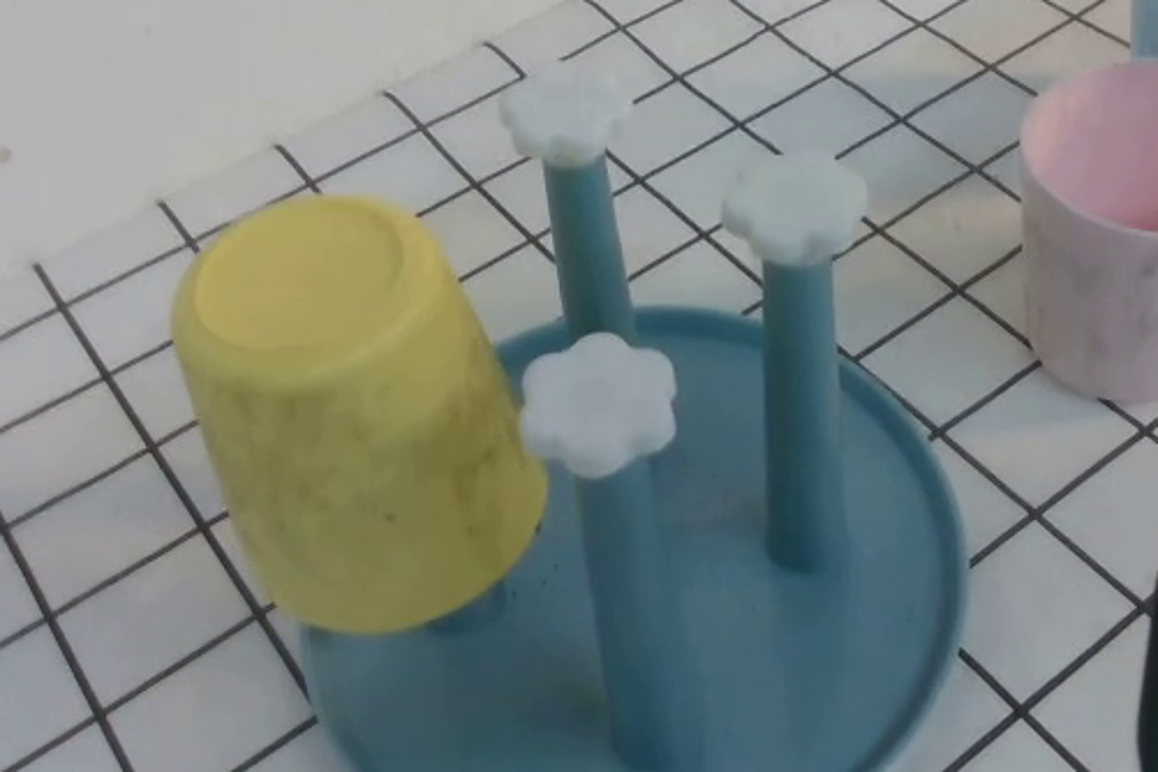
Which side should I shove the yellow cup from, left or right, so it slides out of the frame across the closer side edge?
right

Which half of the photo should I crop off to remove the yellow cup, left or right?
left

